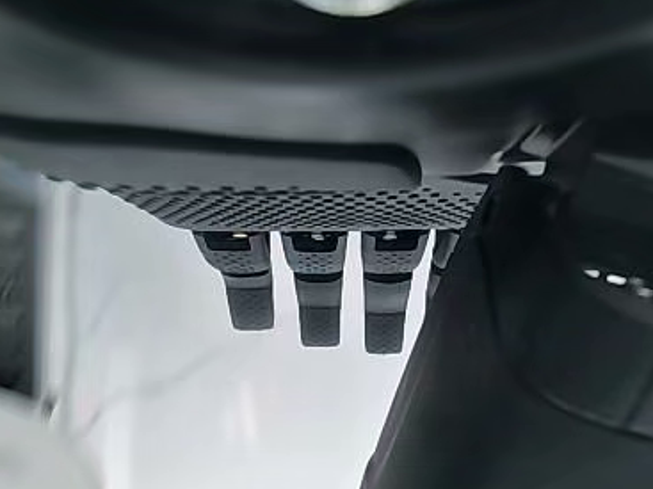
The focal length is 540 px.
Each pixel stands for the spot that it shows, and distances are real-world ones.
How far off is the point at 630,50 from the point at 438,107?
0.064 feet

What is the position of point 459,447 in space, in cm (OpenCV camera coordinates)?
(1.7, 2.6, 6.5)

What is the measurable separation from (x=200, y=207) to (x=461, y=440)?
2.22 inches

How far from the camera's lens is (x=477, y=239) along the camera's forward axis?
68mm

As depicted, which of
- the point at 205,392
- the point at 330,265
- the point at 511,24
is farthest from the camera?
the point at 205,392

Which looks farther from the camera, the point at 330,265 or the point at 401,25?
the point at 330,265

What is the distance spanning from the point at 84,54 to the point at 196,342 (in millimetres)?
772

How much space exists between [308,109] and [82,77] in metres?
0.02

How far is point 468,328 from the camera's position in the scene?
0.07 metres

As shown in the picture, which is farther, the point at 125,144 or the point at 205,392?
the point at 205,392

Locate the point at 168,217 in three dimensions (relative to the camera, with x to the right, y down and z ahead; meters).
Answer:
(-0.028, -0.004, 0.099)

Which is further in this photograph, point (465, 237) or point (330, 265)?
point (330, 265)

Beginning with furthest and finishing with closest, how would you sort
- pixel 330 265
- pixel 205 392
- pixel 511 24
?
pixel 205 392, pixel 330 265, pixel 511 24

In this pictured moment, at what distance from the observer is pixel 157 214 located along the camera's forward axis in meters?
0.10

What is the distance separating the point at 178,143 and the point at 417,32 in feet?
0.10

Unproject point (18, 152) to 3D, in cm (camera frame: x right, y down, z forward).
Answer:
(-3.5, -1.0, 6.6)

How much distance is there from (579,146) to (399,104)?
0.070 feet

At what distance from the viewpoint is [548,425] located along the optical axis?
0.06 meters

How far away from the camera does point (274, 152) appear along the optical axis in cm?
6.8

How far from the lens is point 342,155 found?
0.07 metres

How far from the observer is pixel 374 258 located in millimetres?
151

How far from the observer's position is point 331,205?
92mm

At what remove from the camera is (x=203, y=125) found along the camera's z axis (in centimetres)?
6.4
